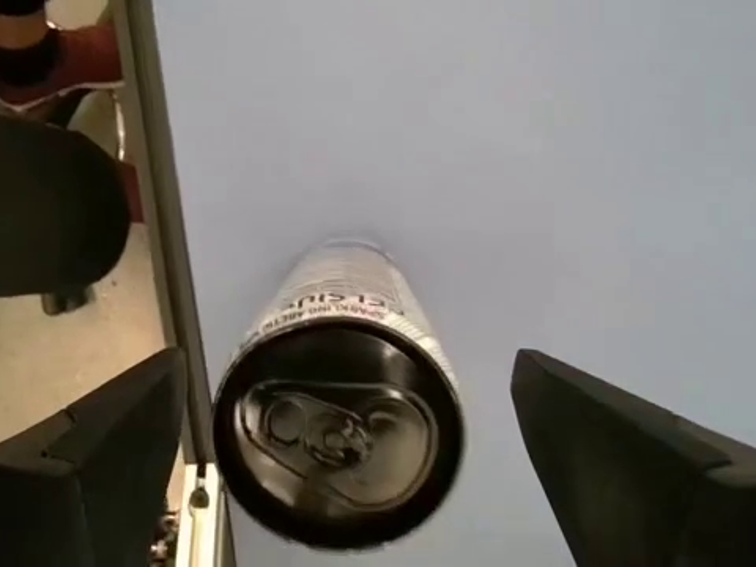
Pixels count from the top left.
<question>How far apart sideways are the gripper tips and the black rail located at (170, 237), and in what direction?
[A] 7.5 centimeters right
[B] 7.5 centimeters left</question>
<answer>B</answer>
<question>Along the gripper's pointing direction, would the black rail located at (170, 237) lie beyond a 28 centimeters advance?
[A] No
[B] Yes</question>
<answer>A</answer>
